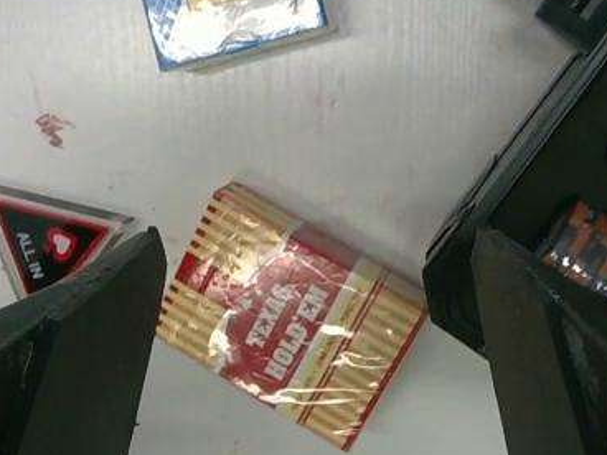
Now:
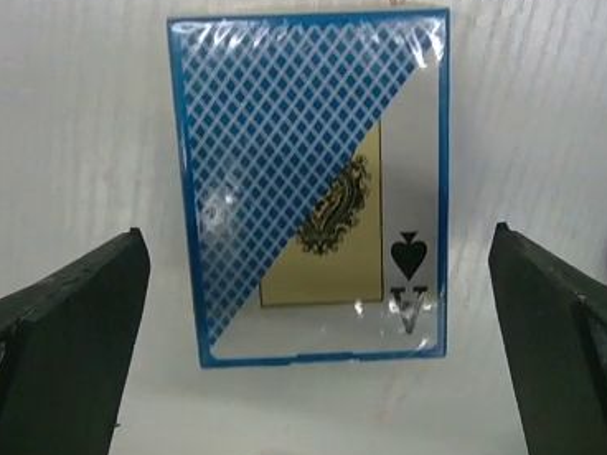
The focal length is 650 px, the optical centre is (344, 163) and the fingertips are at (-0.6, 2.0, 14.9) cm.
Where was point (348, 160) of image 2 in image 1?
out of view
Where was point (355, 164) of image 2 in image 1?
out of view
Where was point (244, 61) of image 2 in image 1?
out of view
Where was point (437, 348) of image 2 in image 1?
[320, 20]
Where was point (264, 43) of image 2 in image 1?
out of view
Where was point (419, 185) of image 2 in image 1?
out of view
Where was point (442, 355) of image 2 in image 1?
[325, 25]
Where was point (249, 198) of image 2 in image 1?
out of view
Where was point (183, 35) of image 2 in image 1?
out of view
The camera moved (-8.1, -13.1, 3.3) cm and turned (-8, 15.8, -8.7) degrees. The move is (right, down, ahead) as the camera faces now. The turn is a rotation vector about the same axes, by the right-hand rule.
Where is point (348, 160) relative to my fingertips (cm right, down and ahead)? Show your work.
In image 1: out of view, so can't triangulate
Depth by eye ≈ 15.4 cm
Right of the camera = (x - centre x) × depth / focal length = (348 - 344) × 15.4 / 650 = 0.1 cm
Down from the camera = (y - centre y) × depth / focal length = (160 - 163) × 15.4 / 650 = -0.1 cm
Offset = (right, down, depth) - fingertips = (0.1, -0.1, 15.4) - (-0.6, 2.0, 14.9) = (0.7, -2.1, 0.5) cm
Would the fingertips close on that exact spot? no
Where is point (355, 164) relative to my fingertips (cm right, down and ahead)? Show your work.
In image 1: out of view, so can't triangulate
Depth by eye ≈ 15.5 cm
Right of the camera = (x - centre x) × depth / focal length = (355 - 344) × 15.5 / 650 = 0.3 cm
Down from the camera = (y - centre y) × depth / focal length = (164 - 163) × 15.5 / 650 = 0.0 cm
Offset = (right, down, depth) - fingertips = (0.3, 0.0, 15.5) - (-0.6, 2.0, 14.9) = (0.9, -2.0, 0.6) cm
Would the fingertips close on that exact spot? no
